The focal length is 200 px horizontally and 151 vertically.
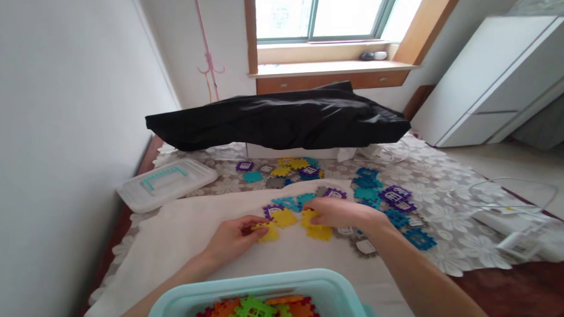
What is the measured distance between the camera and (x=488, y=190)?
1.994 ft

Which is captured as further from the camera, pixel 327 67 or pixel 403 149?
pixel 327 67

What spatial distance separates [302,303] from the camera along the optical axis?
0.29 m

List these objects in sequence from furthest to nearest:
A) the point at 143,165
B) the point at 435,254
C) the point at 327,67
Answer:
1. the point at 327,67
2. the point at 143,165
3. the point at 435,254

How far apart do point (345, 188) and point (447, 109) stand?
88.29 inches

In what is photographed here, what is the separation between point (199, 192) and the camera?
506 mm

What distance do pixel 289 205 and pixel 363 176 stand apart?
26.4 cm

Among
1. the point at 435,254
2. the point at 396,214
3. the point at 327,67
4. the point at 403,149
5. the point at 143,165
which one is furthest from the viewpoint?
the point at 327,67

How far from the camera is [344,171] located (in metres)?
0.63

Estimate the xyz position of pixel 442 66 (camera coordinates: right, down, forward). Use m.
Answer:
(1.421, -1.066, 2.112)

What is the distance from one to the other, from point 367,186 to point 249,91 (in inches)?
61.35

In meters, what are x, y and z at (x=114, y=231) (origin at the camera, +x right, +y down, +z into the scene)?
(-0.381, 0.219, 0.396)

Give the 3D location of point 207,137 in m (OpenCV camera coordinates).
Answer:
(-0.215, -0.078, 0.569)

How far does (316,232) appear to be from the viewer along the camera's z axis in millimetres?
420

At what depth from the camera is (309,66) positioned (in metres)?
1.98

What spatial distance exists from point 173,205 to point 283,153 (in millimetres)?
389

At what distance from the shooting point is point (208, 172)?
563mm

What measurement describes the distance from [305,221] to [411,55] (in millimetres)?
2492

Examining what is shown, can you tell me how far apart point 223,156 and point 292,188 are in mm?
290

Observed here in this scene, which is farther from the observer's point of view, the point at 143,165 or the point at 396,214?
the point at 143,165

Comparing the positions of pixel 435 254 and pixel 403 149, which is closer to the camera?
pixel 435 254

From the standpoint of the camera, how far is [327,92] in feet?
2.23

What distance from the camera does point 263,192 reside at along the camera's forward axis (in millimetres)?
509
